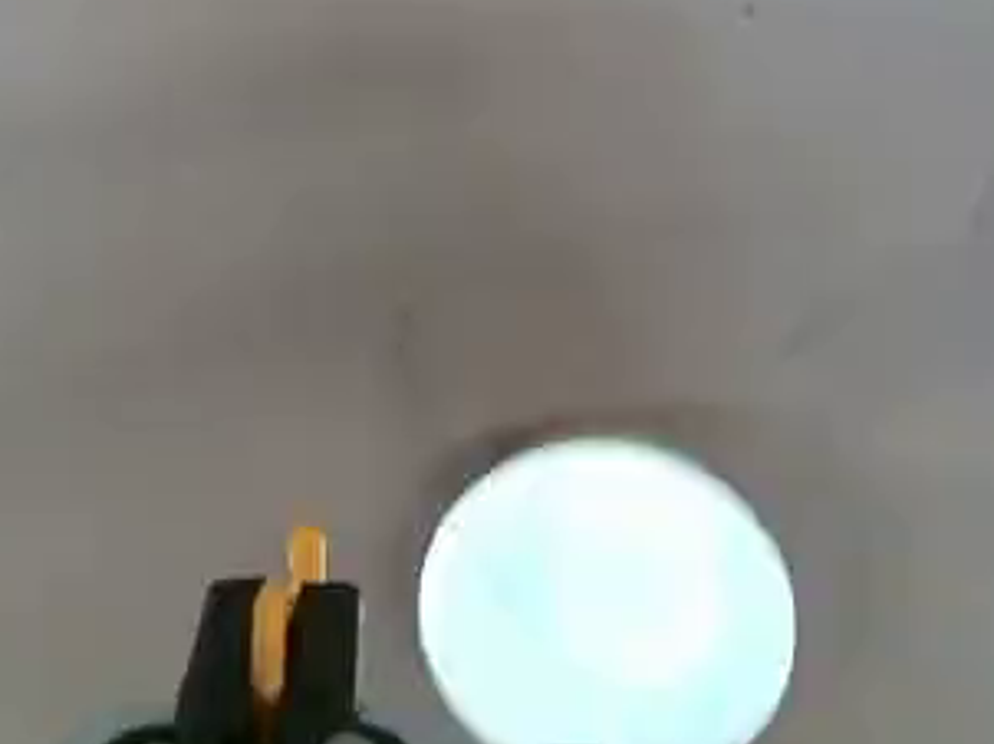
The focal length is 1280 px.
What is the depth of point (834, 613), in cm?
44.3
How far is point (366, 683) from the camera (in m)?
0.483
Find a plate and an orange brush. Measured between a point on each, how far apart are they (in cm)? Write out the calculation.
Plate: pixel (603, 604), depth ≈ 44.5 cm
Orange brush: pixel (284, 590), depth ≈ 14.7 cm
Gap in the image plane ≈ 13.6 cm
Depth gap = 44.5 − 14.7 = 29.8 cm
Distance = √(gap in the image plane² + depth gap²) = √(13.6² + 29.8²) = 32.8 cm
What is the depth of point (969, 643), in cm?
43.6
